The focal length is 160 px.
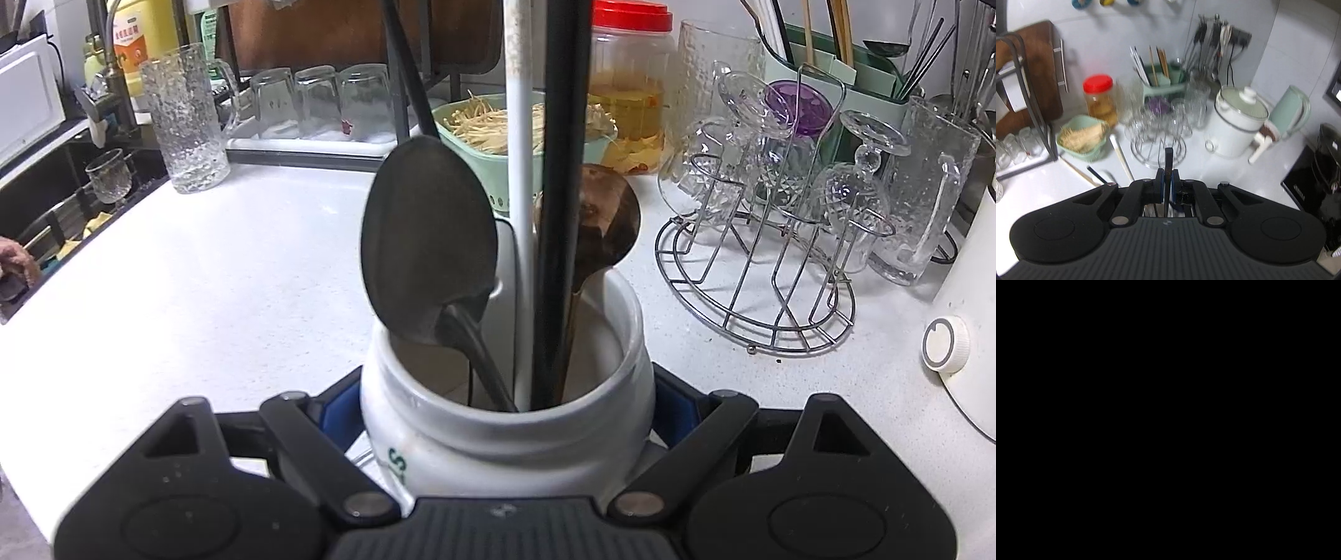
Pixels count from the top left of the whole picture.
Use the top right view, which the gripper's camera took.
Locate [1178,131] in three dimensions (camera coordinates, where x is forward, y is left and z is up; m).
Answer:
(0.493, -0.031, 0.013)

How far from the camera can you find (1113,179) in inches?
15.66

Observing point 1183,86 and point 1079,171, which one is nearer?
point 1079,171

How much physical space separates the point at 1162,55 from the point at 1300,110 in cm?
61.3

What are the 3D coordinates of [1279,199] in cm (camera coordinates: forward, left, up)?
(41.5, -37.6, -21.6)

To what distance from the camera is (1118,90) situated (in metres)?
0.47

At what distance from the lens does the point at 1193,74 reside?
1.971ft

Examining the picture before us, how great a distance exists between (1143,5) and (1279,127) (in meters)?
0.74

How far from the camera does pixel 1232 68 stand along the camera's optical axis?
78.1 centimetres

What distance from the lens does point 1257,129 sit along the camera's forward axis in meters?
0.41

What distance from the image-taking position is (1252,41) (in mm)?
701

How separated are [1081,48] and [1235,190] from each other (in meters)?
0.51

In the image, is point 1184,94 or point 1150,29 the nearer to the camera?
point 1150,29

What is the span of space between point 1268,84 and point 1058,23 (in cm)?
112.5

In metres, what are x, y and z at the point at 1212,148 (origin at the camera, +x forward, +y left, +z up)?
(0.490, -0.137, -0.039)

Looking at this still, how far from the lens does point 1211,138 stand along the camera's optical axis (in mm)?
503

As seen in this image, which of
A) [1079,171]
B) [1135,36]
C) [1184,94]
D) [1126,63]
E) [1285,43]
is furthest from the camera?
[1285,43]

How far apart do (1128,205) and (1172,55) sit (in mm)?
598

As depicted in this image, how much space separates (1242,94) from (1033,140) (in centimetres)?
63.9

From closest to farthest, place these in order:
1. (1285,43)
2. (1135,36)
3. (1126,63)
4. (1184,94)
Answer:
1. (1135,36)
2. (1126,63)
3. (1184,94)
4. (1285,43)

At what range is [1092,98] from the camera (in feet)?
1.38

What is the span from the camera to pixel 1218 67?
577 millimetres

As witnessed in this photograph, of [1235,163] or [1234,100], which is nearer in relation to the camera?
[1234,100]
